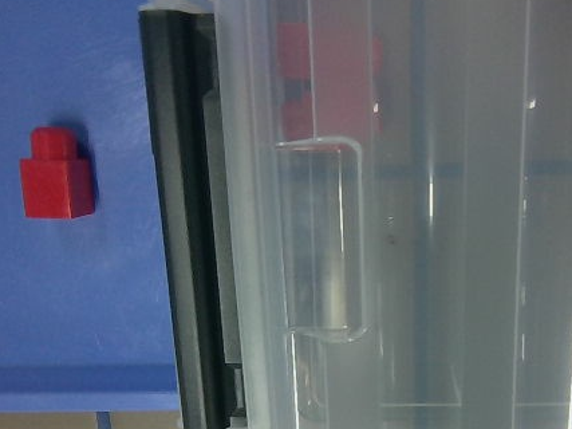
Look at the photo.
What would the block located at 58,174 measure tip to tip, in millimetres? around 59 mm
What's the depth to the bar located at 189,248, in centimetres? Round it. around 25 cm
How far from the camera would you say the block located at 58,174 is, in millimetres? around 401 mm
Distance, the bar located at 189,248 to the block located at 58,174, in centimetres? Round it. around 20 cm
